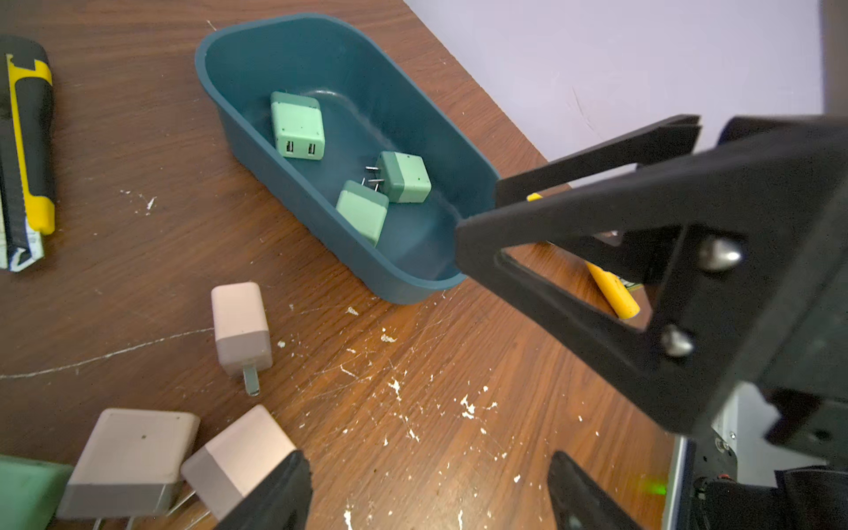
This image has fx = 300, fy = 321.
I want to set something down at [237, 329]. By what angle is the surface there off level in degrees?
3 deg.
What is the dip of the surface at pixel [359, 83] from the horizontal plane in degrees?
86 deg.
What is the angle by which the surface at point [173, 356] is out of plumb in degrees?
90 deg.
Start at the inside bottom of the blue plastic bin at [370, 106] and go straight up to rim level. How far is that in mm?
64 millimetres.
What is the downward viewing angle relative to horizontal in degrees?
52 deg.
